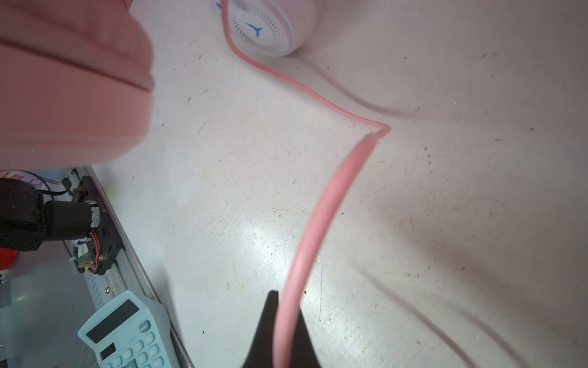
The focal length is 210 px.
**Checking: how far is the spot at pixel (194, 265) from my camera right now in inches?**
10.5 inches

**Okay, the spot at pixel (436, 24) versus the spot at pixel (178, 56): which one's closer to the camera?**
the spot at pixel (436, 24)

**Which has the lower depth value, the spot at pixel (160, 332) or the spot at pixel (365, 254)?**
the spot at pixel (365, 254)

